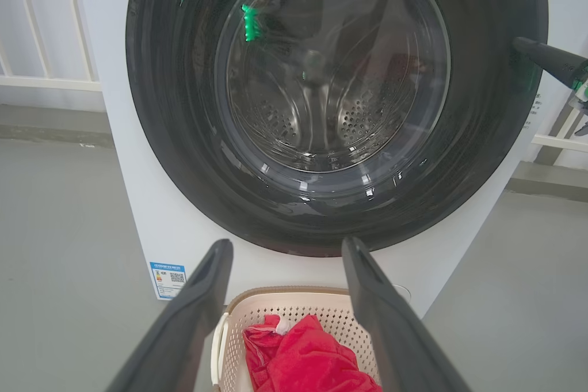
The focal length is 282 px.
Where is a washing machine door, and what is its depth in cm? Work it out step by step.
Pixel: (178, 143)
Edge pixels: (143, 128), (519, 128)
Apparent size = 519 - 143 = 376 px
Real size: about 45.3 cm
Depth = focal length * real size / apparent size = 282 * 45.3 / 376 = 34.0 cm
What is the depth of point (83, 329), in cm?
53.9
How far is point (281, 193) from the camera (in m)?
0.433
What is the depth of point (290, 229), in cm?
42.9
